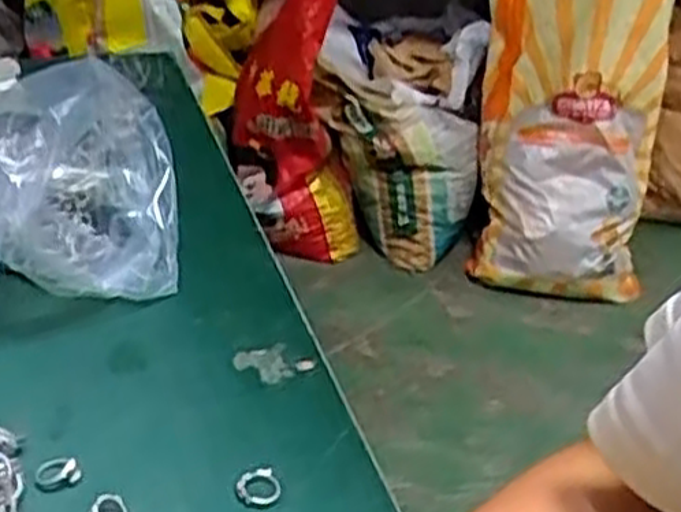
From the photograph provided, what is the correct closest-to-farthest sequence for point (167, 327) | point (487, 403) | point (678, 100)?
point (167, 327) < point (487, 403) < point (678, 100)

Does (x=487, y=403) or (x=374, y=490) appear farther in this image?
(x=487, y=403)

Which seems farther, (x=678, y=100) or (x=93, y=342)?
(x=678, y=100)

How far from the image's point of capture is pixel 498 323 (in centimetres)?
185.4

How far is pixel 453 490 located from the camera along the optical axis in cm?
153.0

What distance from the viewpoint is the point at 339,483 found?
18.80 inches

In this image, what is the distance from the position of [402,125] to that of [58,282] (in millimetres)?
1431

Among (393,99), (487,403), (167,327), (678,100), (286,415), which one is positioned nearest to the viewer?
(286,415)

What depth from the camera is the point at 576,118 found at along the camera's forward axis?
6.075 ft

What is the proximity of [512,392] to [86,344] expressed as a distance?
4.291 feet

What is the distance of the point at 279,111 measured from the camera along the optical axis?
5.832ft

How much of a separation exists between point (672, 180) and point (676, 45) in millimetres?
309

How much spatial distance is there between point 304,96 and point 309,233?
0.317 m

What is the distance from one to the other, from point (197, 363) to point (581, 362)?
4.770ft

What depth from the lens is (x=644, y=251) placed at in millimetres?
2185

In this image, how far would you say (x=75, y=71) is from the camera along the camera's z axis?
57.0 centimetres

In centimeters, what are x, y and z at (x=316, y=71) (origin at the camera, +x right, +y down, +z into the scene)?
(-4.7, -35.8, 185.8)

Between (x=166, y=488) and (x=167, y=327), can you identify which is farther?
(x=167, y=327)

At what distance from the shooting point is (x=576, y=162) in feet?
6.258

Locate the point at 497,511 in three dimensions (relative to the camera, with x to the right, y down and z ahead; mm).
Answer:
(63, 102, 381)

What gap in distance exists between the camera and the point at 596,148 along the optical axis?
1.893m

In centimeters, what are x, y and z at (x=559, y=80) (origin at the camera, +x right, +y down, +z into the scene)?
(42.4, -34.0, 186.6)

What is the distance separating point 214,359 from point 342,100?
1.461 metres
